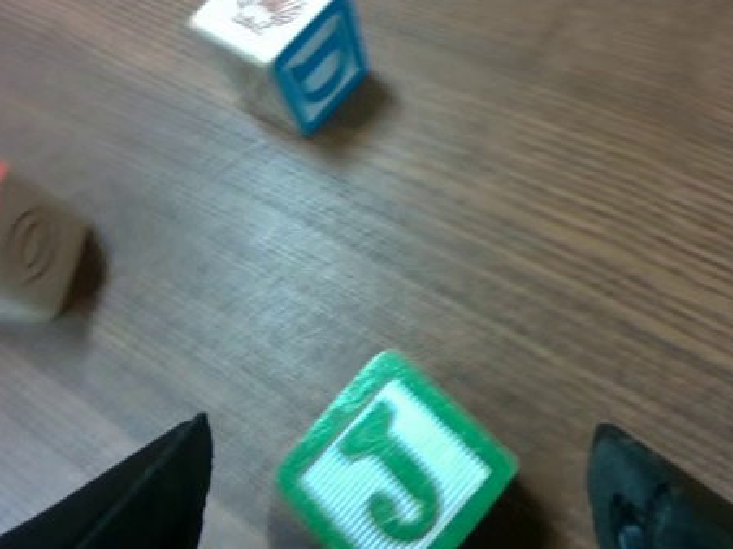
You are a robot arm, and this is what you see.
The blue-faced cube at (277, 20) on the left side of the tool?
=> yes
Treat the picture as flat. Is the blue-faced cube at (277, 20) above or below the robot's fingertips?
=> In the picture, the blue-faced cube at (277, 20) is above the robot's fingertips.
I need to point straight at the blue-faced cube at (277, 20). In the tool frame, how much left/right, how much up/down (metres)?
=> It's 0.031 m to the left and 0.070 m up.
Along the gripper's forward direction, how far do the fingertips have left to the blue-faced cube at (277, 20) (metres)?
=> Around 0.072 m to go.
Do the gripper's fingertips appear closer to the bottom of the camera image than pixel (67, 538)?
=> No.
